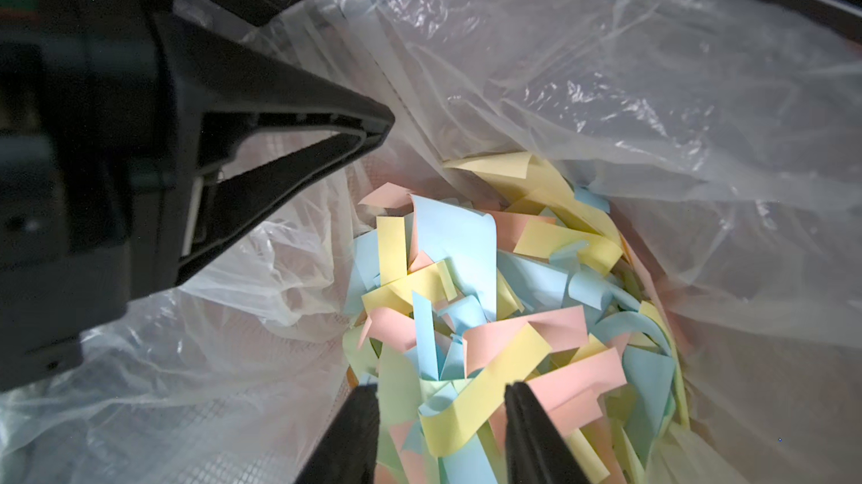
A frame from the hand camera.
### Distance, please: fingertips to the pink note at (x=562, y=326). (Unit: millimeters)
~108 millimeters

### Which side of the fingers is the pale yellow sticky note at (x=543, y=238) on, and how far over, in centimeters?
Right: 4.8 centimeters

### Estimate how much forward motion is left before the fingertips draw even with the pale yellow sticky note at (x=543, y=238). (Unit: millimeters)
~99 millimeters

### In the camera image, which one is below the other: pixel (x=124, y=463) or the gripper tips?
Pixel (x=124, y=463)

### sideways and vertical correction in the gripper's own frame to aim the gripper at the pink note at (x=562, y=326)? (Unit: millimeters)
Right: 57 millimeters and down: 52 millimeters

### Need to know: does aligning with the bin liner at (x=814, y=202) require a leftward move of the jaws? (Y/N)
N

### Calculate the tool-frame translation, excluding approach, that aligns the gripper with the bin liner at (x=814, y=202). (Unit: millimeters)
Right: 77 millimeters and up: 49 millimeters

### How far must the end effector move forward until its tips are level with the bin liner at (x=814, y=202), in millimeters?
~9 millimeters

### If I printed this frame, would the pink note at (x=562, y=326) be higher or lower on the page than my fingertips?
Higher

